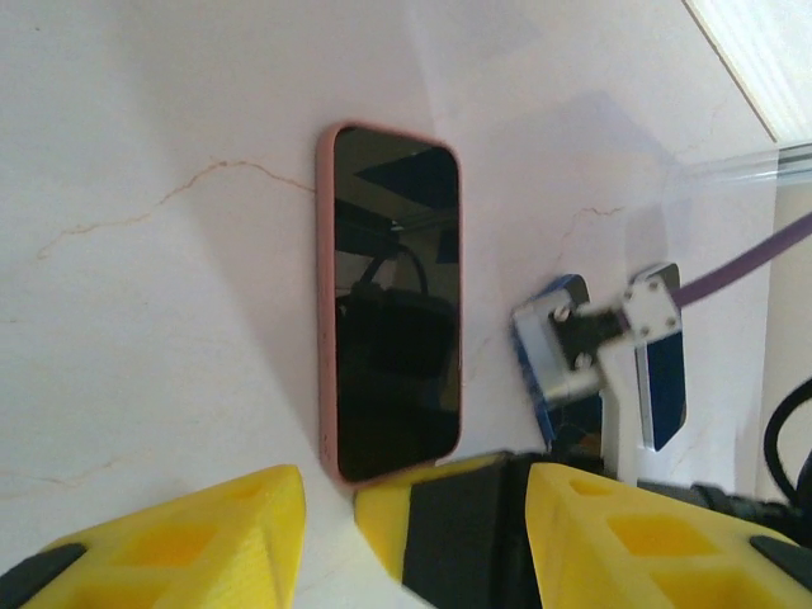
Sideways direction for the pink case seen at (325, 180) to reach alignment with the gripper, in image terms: right.
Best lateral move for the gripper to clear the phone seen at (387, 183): right.
